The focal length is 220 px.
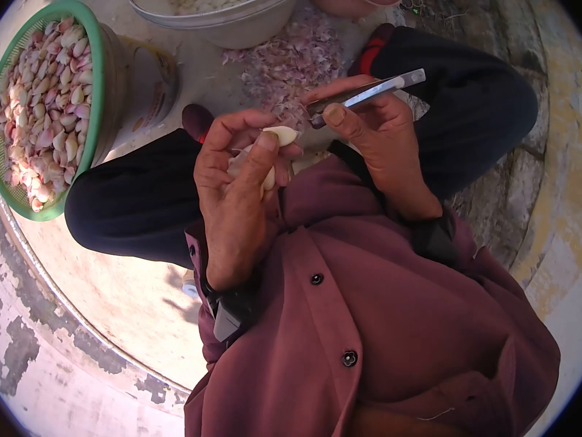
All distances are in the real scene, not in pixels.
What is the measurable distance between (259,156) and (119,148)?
694mm

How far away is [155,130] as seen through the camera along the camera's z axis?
21.73 inches

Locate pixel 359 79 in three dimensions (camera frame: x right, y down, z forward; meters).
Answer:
(0.059, -0.116, 0.156)

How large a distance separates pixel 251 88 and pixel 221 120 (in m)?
0.46

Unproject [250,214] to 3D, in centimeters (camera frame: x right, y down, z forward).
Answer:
(-3.0, -0.3, 16.6)

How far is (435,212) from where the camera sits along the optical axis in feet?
0.66

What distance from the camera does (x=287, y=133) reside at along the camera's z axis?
16.6cm

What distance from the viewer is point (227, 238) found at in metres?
0.17

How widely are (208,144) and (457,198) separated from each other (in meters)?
1.51

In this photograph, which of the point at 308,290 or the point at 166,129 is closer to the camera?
the point at 308,290

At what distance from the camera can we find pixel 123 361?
1422 millimetres

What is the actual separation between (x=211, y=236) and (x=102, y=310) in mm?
1662

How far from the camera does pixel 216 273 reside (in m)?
0.20

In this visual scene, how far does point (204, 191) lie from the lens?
0.17 metres

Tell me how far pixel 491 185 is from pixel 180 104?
1.49m

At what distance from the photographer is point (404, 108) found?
160 mm

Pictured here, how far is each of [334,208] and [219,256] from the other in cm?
16.9

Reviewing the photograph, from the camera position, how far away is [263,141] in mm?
159

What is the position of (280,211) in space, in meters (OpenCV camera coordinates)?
(-0.014, -0.010, 0.308)
